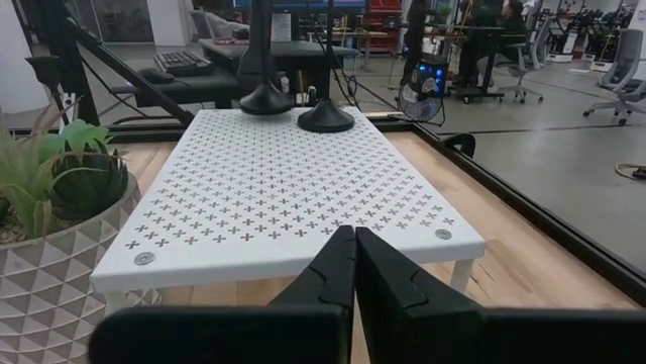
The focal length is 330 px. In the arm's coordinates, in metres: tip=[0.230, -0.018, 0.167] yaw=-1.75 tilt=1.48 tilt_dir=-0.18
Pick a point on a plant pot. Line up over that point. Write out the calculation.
Plant pot: at (52, 306)
Going straight down, the gripper lands at: (345, 349)
Error right in the picture ≈ -0.199 m
Error up in the picture ≈ 0.077 m
Picture right, in the arm's axes = (cos(yaw), sin(yaw)) = (cos(-1.75), sin(-1.75)) = (-0.178, -0.984)
Picture up, in the arm's axes = (-sin(yaw), cos(yaw)) = (0.984, -0.178)
Move = error right * picture right + error up * picture up = -0.199 * (-0.178, -0.984) + 0.077 * (0.984, -0.178) = (0.111, 0.182) m
Target = tip + move = (0.230, -0.018) + (0.111, 0.182) = (0.341, 0.164) m
Length of the move = sqrt(0.111^2 + 0.182^2) = 0.213 m
Lined up already (within 0.02 m)? 0.213 >= 0.02, so no
